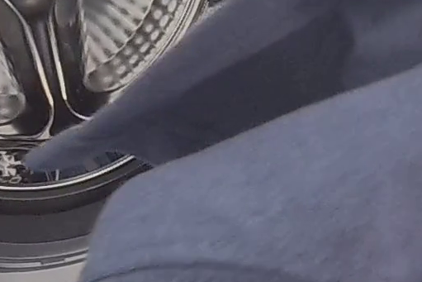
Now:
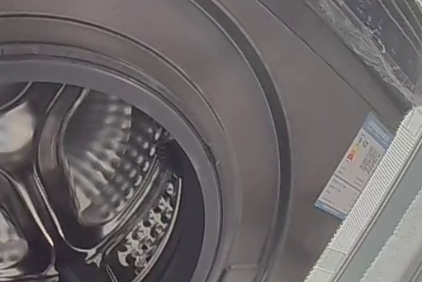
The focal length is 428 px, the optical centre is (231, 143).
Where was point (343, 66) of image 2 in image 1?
out of view
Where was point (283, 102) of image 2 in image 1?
out of view
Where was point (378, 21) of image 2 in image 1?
out of view
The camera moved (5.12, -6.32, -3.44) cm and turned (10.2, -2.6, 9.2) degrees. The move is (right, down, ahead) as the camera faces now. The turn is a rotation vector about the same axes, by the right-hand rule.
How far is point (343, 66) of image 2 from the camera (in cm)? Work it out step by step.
Same point in image 1: out of view, so can't triangulate
Depth ≈ 36.8 cm
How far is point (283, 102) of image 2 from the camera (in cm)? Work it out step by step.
Same point in image 1: out of view, so can't triangulate
Depth ≈ 35.1 cm
